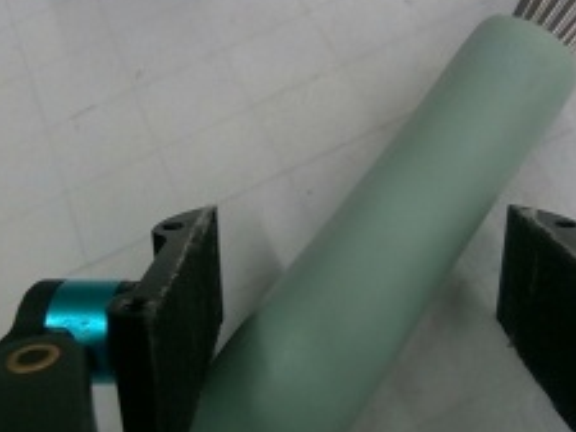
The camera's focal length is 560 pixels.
Input: In this image, is the spot at pixel (241, 354) over 20 centimetres away from the camera?
Output: No.
Input: Distance from camera: which is greater, the spot at pixel (367, 313) or the spot at pixel (339, 116)?
Output: The spot at pixel (339, 116).
Input: Tell me the distance between the camera and the spot at pixel (85, 425). Answer in cm.
Output: 5.2 centimetres.
Input: Distance of the spot at pixel (431, 290) from the lens, in cm?
Output: 8.9 centimetres.
Input: dist the spot at pixel (241, 354) to the spot at pixel (85, 425), in cm?
Output: 3.0 centimetres.
Input: The spot at pixel (270, 425) is how far from the camera, in cm?
Output: 7.7 centimetres.
Input: Estimate the distance between the camera and the spot at pixel (482, 106). Answer in cm.
Output: 9.6 centimetres.
